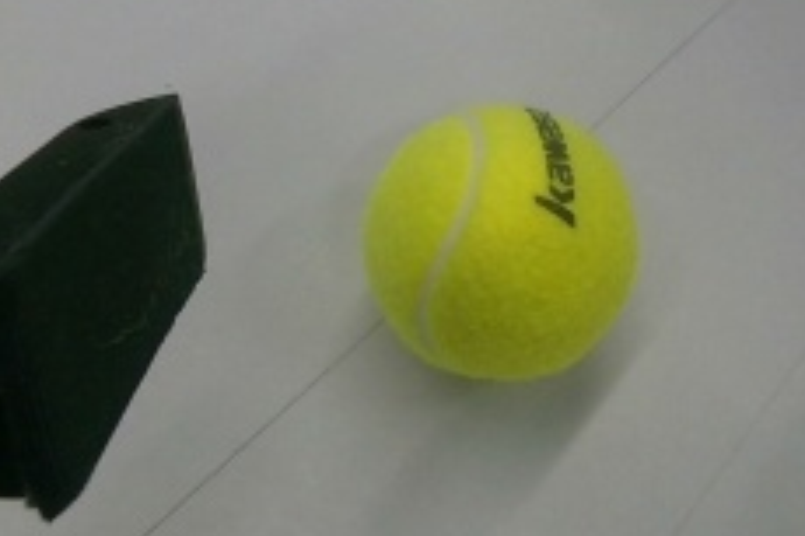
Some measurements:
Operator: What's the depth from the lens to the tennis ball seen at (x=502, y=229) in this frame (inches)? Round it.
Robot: The camera is 6 inches from the tennis ball seen at (x=502, y=229).
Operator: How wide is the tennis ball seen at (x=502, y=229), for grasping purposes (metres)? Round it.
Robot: Best guess: 0.06 metres.
